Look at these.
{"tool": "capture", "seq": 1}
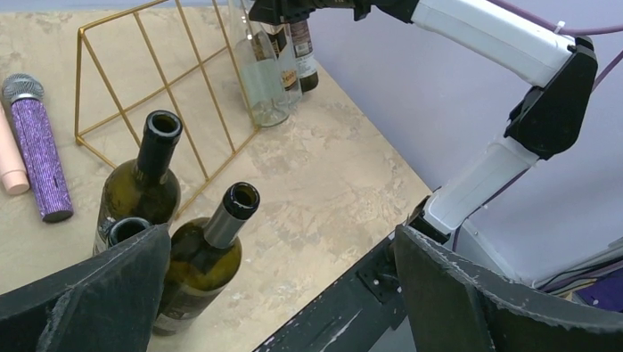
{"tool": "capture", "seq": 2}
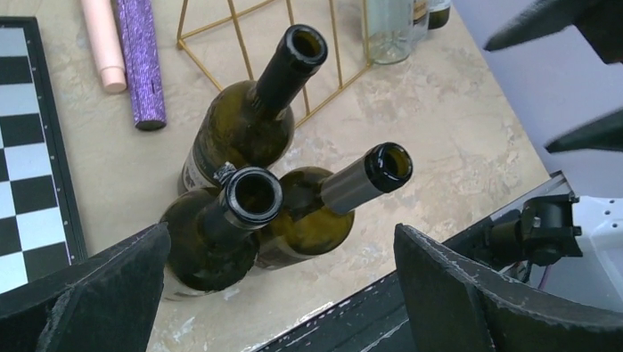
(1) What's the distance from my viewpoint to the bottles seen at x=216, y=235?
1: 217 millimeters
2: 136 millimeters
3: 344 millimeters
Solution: 1
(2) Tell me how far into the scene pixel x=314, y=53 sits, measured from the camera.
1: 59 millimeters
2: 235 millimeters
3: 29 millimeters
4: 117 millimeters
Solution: 2
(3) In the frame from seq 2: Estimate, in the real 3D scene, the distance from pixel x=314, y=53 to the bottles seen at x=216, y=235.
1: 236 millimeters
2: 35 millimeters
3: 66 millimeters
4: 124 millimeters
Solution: 4
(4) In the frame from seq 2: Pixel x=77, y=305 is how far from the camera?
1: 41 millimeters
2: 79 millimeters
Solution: 2
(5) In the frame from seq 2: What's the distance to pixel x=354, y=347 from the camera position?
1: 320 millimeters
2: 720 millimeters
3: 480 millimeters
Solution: 3
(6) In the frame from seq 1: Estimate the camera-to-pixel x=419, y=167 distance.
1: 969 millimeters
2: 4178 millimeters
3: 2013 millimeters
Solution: 1
